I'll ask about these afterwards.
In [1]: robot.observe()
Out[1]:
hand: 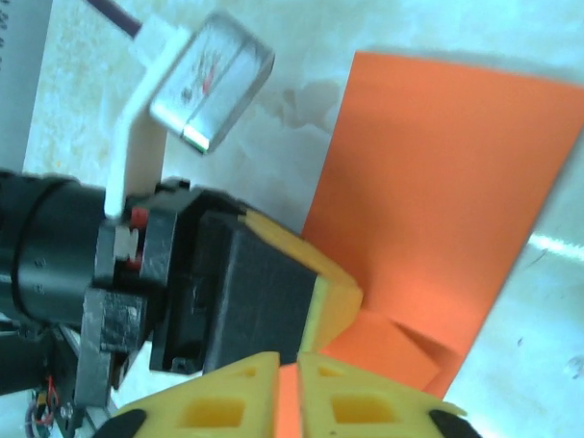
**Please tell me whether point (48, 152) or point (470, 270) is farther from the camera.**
point (48, 152)

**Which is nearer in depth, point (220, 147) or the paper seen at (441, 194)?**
paper seen at (441, 194)

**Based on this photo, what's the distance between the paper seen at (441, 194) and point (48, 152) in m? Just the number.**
0.493

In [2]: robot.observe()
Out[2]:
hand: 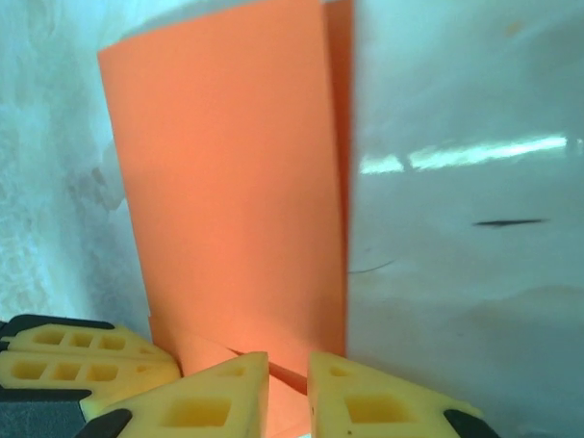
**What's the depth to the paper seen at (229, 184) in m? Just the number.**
0.108

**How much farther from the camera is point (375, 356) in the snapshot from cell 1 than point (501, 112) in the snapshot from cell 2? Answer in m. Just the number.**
0.103

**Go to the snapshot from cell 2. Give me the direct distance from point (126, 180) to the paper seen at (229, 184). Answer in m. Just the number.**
0.062

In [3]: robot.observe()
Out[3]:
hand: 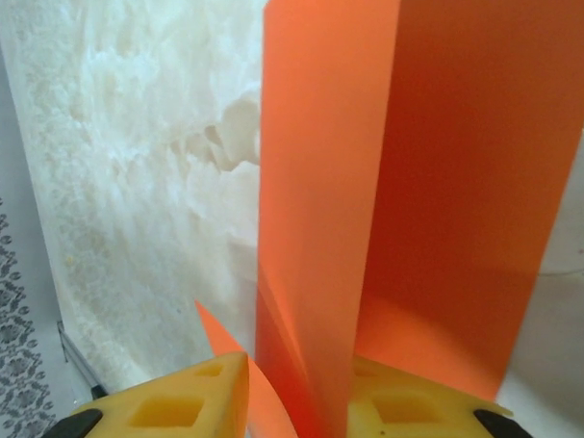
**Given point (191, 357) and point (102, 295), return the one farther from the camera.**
point (102, 295)

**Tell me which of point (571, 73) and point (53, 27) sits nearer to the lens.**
point (571, 73)

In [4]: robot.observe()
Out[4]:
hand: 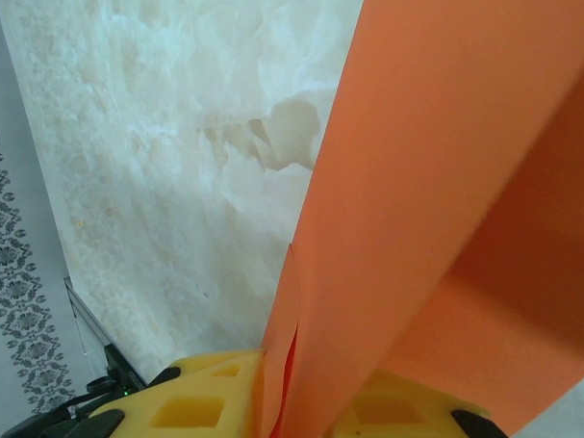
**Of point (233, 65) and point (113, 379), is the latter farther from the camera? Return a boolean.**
true

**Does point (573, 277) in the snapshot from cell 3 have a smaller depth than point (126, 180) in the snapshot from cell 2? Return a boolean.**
true

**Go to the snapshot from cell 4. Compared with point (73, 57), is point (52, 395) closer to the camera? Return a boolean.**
false

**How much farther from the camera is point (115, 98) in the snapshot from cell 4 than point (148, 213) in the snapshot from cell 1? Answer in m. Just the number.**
0.141

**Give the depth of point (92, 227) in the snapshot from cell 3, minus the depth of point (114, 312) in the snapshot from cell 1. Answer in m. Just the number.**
0.230

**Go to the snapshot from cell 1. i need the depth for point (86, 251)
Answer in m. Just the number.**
0.126

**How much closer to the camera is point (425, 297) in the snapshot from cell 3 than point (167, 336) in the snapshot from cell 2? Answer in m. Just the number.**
0.052

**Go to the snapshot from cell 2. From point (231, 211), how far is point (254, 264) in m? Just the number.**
0.017

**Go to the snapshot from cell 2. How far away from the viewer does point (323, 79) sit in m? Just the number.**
0.082

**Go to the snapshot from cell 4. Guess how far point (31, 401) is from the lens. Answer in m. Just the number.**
0.636

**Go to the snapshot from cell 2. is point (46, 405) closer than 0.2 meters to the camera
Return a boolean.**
true

